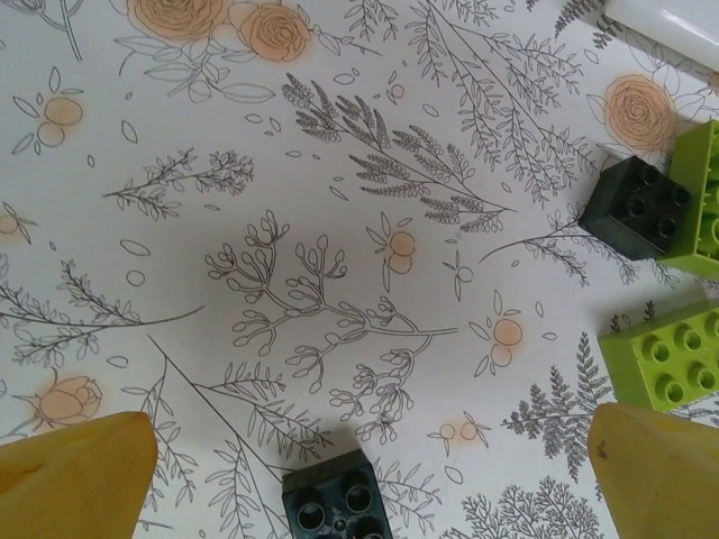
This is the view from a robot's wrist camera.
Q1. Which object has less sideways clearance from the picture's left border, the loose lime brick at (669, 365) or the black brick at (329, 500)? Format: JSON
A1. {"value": "the black brick"}

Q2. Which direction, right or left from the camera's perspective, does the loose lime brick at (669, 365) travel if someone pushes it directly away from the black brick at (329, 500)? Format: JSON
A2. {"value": "right"}

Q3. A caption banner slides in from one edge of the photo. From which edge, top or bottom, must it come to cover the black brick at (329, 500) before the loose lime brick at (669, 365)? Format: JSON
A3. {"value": "bottom"}

